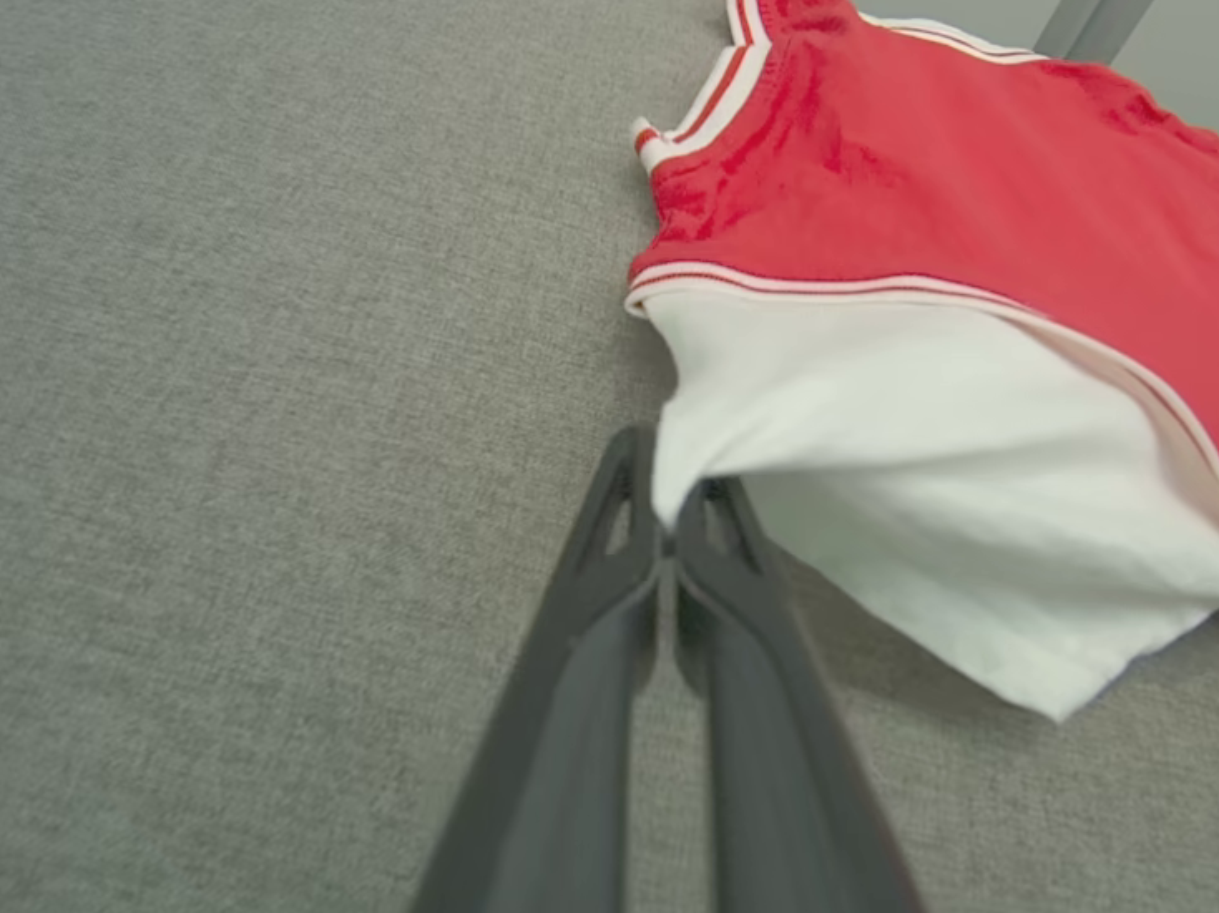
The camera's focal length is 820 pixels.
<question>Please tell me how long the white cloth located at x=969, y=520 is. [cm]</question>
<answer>12.4</answer>
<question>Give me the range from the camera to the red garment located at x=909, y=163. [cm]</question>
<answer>25.1</answer>
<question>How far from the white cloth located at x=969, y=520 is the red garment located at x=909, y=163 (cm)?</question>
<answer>14.8</answer>
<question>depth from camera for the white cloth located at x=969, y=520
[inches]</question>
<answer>5.5</answer>
